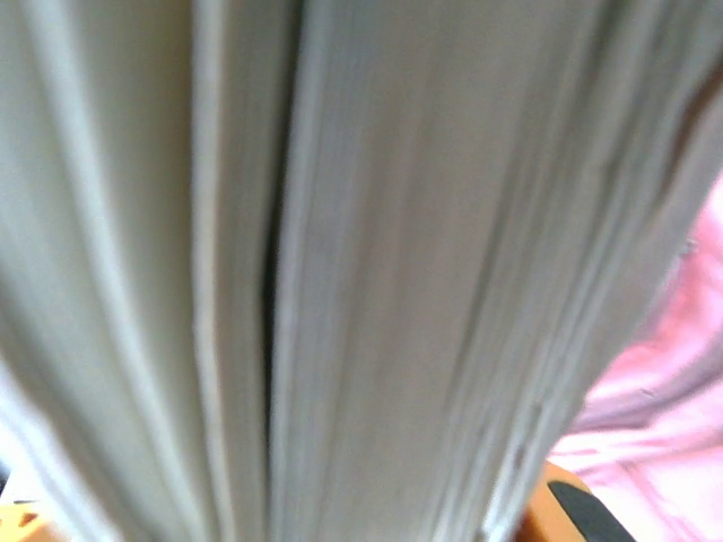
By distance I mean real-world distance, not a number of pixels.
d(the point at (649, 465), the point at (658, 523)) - 2.8 centimetres.
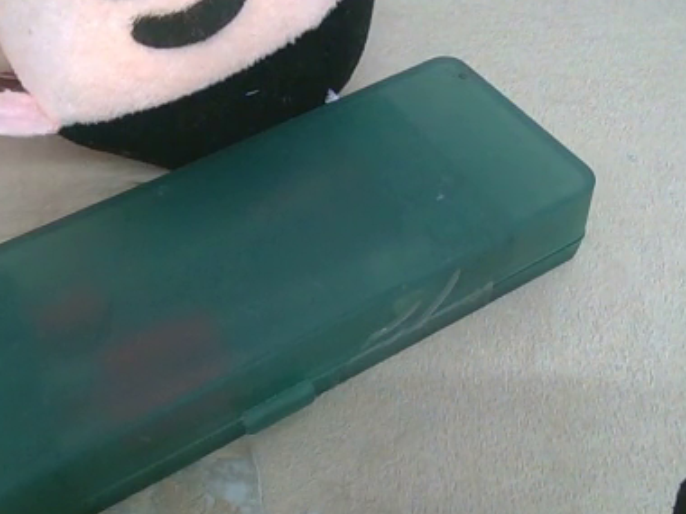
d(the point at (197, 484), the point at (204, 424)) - 1.6 centimetres.
